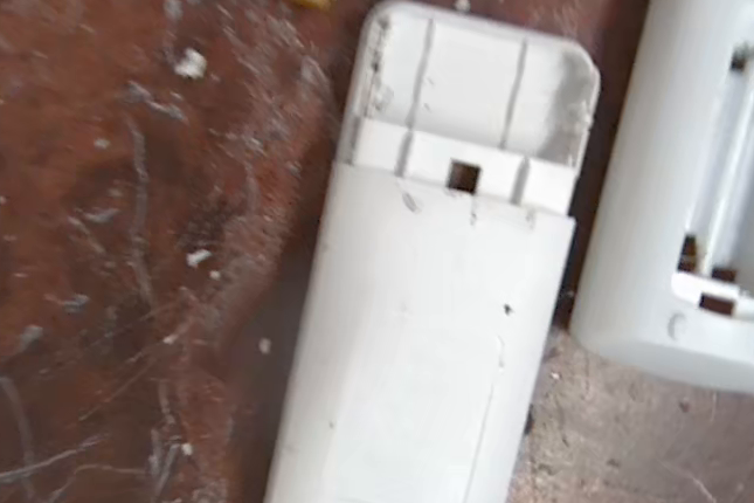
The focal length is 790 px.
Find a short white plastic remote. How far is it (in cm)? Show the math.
Location: (405, 391)
Opposite edges: (308, 288), (547, 341)
Span in pixels = sqrt((547 - 308)^2 + (341 - 288)^2) = 245 px
True span ≈ 5.4 cm
Distance from the camera = focal length * true span / span in pixels = 790 * 5.4 / 245 = 17.4 cm
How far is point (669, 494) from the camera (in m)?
0.20
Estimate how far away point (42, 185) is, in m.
0.19
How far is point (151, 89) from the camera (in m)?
0.18
